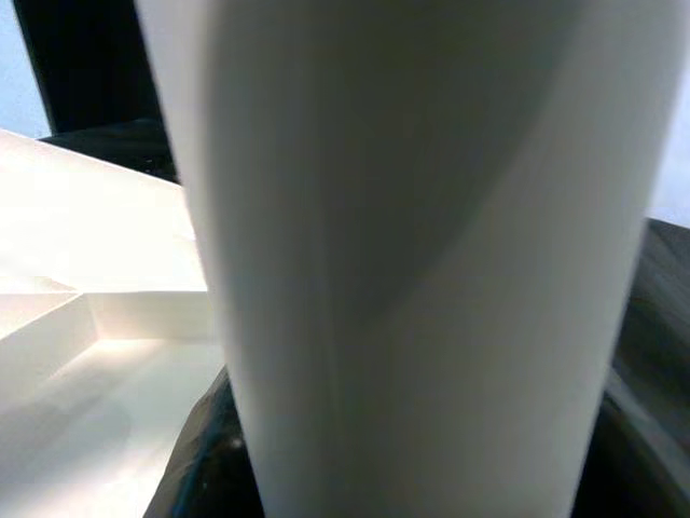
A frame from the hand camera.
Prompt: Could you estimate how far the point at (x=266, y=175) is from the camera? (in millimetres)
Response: Roughly 47 millimetres.

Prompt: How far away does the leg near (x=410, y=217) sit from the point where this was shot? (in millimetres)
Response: Roughly 45 millimetres.

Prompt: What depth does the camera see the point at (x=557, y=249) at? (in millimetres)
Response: Roughly 49 millimetres.

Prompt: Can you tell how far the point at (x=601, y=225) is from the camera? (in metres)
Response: Roughly 0.090 metres.

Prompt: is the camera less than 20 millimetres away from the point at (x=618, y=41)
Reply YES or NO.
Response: NO.

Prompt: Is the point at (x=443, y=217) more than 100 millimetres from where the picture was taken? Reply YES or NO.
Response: NO.

